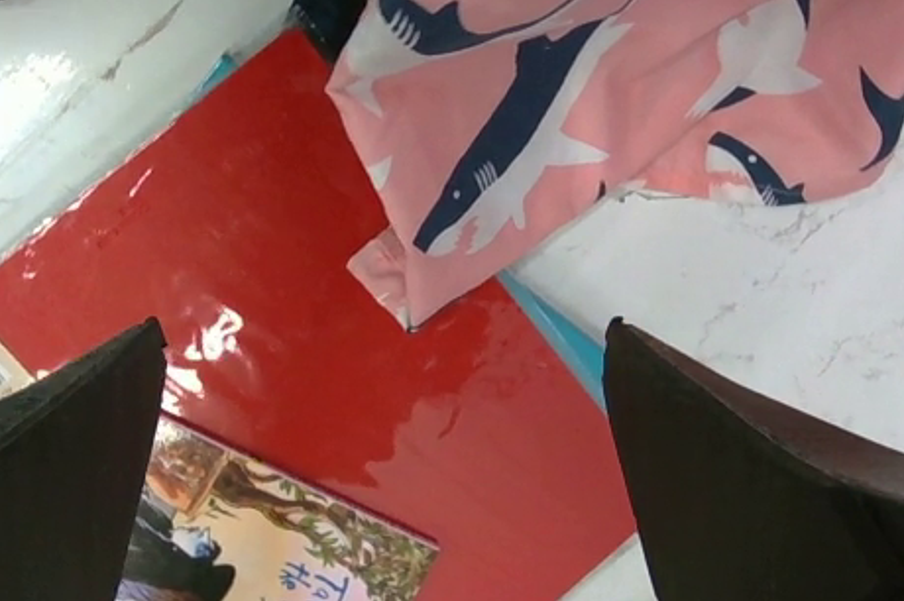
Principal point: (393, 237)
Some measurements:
Q1. Give the red book's location relative to the fingertip point as (x, y, z) in millimeters; axes follow the camera with x right, y down, z forward.
A1. 33, 72, 227

